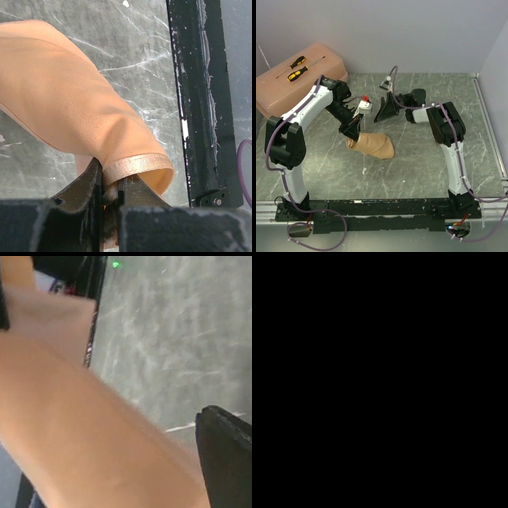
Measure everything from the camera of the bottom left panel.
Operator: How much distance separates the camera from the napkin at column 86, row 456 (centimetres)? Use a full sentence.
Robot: The napkin at column 86, row 456 sits 20.8 centimetres from the camera.
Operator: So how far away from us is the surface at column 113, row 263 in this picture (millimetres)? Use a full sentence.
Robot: The estimated depth of the surface at column 113, row 263 from the camera is 531 millimetres.
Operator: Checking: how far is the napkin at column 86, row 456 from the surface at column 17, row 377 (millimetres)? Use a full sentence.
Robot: The real-world distance between the napkin at column 86, row 456 and the surface at column 17, row 377 is approximately 50 millimetres.
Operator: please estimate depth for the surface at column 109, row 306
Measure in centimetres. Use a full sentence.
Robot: The distance from the camera to the surface at column 109, row 306 is 50.2 centimetres.
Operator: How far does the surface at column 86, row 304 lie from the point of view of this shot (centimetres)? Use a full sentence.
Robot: The surface at column 86, row 304 lies at roughly 27.8 centimetres from the camera.
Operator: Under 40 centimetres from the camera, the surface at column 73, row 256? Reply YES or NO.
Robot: NO
